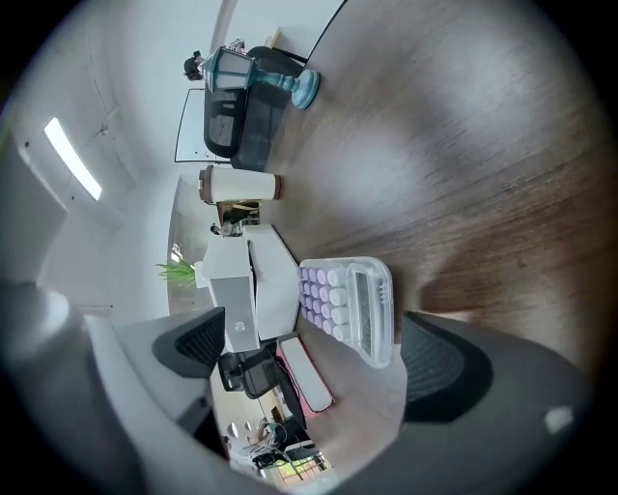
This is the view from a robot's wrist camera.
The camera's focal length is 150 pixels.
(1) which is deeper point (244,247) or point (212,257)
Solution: point (244,247)
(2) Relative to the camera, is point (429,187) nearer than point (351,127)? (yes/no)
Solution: Yes.
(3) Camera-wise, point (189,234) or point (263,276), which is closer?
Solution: point (263,276)
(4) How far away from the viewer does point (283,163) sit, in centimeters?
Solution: 32.0
